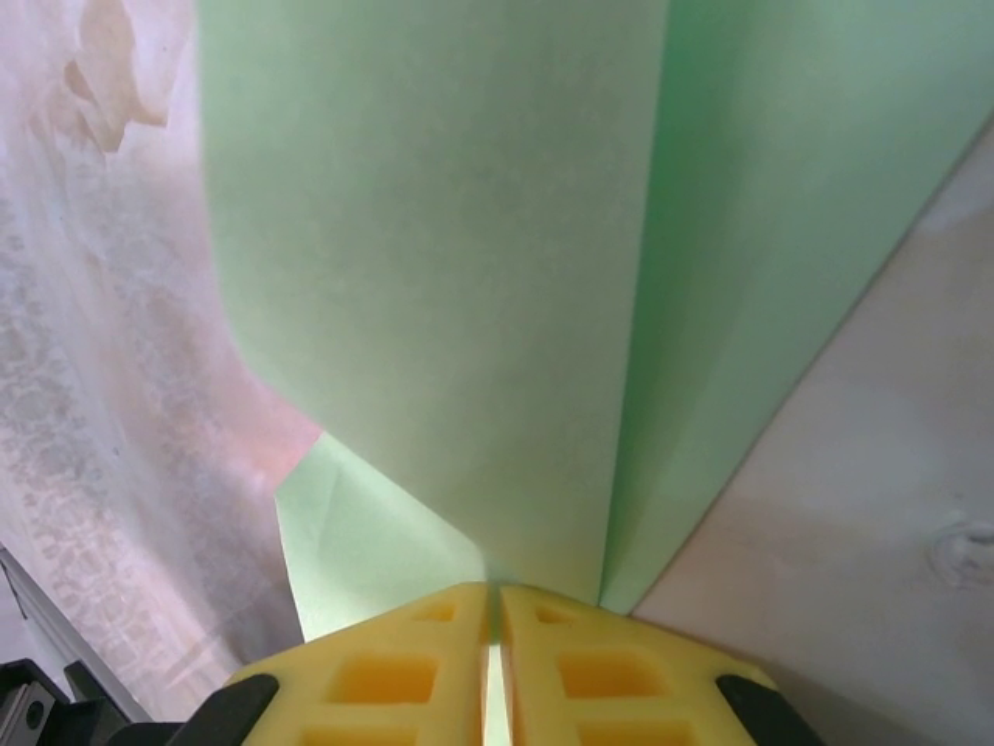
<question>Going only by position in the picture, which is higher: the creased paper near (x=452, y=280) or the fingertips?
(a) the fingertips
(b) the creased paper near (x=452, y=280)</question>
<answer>(b) the creased paper near (x=452, y=280)</answer>
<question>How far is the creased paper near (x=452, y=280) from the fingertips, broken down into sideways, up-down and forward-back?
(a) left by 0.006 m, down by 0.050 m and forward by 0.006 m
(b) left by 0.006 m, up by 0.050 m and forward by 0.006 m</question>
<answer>(b) left by 0.006 m, up by 0.050 m and forward by 0.006 m</answer>
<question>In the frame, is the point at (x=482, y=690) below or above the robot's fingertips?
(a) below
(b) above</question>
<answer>(a) below</answer>
